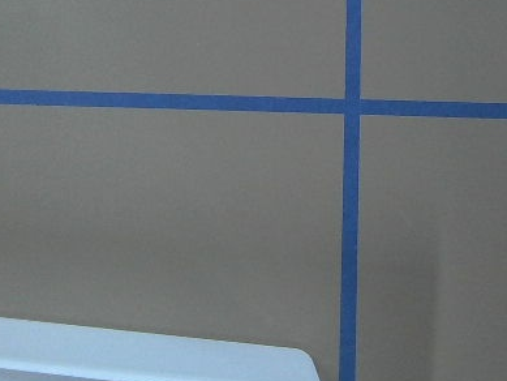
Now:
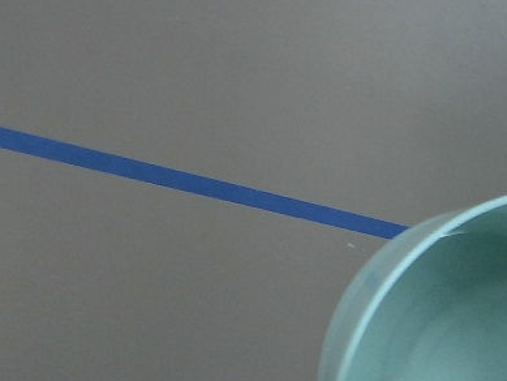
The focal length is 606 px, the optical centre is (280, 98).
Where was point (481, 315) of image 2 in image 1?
out of view
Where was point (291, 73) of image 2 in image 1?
out of view
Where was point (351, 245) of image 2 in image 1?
out of view
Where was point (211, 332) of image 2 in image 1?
out of view
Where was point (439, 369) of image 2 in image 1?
out of view
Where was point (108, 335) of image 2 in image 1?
out of view
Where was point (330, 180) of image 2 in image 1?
out of view
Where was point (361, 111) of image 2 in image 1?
out of view
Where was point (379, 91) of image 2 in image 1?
out of view
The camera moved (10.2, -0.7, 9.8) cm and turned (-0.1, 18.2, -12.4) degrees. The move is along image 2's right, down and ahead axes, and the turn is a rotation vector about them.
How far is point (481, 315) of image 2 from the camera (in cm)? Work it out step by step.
In image 1: out of view, so can't triangulate
Estimated depth ≈ 21.5 cm
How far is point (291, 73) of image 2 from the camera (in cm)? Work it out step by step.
In image 1: out of view, so can't triangulate
Estimated depth ≈ 35.7 cm
